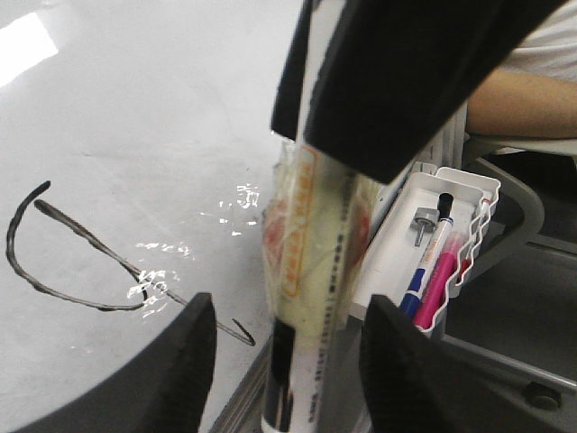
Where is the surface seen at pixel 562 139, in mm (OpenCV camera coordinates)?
(389, -84, 640)

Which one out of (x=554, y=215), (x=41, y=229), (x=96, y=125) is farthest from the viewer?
(x=554, y=215)

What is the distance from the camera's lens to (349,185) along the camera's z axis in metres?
0.09

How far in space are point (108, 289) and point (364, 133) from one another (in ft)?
0.53

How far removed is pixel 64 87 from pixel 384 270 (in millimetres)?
345

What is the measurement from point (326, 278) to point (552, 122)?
644mm

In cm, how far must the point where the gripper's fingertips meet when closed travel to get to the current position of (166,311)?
11.5

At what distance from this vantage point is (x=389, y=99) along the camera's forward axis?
0.08m

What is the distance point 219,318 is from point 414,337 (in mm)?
151

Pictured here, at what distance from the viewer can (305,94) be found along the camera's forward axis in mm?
88

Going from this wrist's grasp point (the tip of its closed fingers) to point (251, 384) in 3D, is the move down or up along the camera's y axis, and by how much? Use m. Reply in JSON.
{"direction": "down", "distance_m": 0.059}

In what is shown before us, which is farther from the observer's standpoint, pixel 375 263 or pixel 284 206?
pixel 375 263

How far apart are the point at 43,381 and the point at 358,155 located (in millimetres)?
168

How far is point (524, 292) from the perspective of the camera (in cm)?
114.5

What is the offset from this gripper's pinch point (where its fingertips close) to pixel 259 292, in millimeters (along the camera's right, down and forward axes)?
(-16, 18, 125)

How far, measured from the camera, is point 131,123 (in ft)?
0.77

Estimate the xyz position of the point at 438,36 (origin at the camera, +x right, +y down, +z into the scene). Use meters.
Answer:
(0.027, -0.029, 0.080)

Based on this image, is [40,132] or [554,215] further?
[554,215]

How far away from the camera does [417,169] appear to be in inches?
22.90

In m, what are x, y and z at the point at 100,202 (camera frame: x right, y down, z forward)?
(-0.090, 0.002, 0.214)

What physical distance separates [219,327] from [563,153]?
0.62 metres

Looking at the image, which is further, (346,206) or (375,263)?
(375,263)

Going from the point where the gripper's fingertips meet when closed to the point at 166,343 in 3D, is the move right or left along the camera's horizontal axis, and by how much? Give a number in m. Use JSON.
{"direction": "left", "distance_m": 0.023}

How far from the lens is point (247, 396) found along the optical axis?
21.8cm

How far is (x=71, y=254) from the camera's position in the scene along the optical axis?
0.20 metres

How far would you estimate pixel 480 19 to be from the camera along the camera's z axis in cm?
7.9

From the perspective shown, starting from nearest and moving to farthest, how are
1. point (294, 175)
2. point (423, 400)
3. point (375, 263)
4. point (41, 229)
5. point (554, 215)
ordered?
point (423, 400) → point (294, 175) → point (41, 229) → point (375, 263) → point (554, 215)
